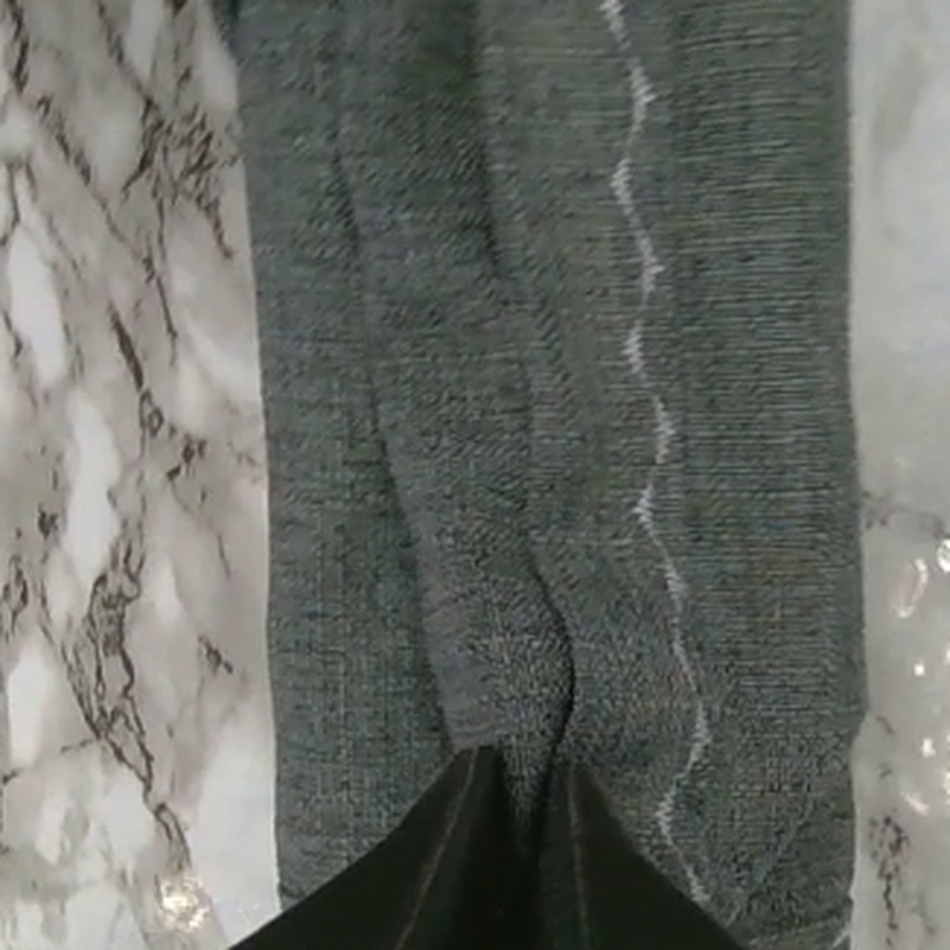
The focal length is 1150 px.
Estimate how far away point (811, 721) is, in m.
0.157
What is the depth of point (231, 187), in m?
0.179
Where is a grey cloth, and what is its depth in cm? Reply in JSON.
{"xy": [546, 155], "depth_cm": 15.4}
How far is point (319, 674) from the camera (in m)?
0.157
